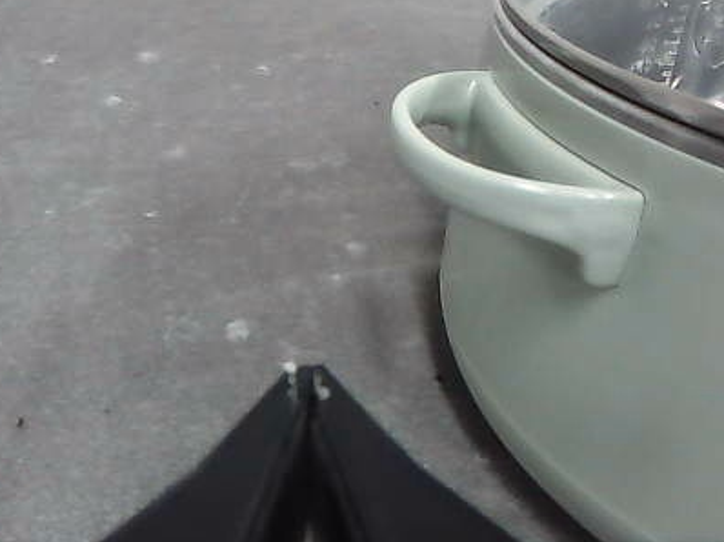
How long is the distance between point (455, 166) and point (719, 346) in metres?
0.07

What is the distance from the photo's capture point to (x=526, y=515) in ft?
0.86

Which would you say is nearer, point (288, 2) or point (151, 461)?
point (151, 461)

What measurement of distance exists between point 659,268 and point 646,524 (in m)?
0.07

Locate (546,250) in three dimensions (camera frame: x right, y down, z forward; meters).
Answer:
(0.046, -0.005, 0.209)

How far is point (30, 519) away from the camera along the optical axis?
24.9 centimetres

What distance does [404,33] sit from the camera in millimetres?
595

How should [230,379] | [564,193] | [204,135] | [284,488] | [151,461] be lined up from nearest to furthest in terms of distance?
1. [284,488]
2. [564,193]
3. [151,461]
4. [230,379]
5. [204,135]

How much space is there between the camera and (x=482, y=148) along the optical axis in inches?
8.77

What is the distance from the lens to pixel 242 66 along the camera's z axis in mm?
533

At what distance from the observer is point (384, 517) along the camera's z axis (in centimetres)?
8.6

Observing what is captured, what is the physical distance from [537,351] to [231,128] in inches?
11.16

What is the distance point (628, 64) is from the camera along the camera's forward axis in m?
0.32

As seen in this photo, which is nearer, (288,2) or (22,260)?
(22,260)

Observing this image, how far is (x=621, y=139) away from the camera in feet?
0.59

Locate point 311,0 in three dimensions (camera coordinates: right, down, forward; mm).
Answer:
(-39, -214, 644)

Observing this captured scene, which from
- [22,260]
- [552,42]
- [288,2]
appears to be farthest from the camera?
[288,2]

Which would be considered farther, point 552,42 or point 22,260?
point 22,260

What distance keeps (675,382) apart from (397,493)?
12.1cm

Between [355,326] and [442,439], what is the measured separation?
6.3 cm

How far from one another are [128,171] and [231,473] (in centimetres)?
34.8

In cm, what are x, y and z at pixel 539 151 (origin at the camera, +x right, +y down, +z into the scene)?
(4.2, -2.9, 20.0)

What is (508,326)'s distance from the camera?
0.24m
